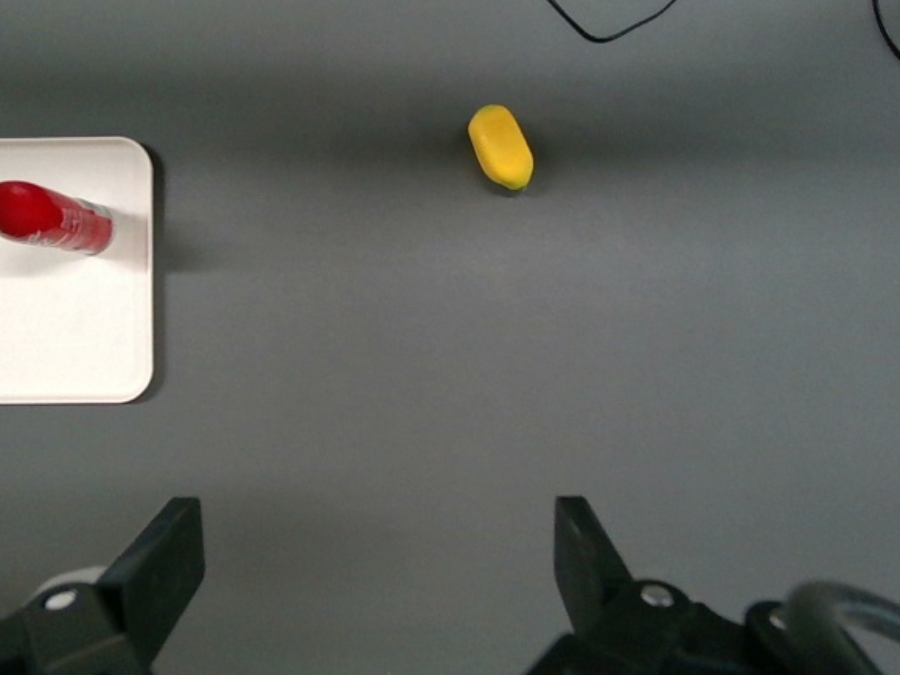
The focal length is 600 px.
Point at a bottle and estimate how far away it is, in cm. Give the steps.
Position in the image: (24, 212)
Endpoints: (12, 238), (30, 183)
Apparent span = sqrt((30 - 12)^2 + (238 - 183)^2) = 58 px
Real span ≈ 4.7 cm
Distance = focal length * real span / apparent span = 600 * 4.7 / 58 = 48.6 cm
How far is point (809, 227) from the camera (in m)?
0.619
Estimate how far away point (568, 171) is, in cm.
61.7
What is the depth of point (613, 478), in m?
0.607
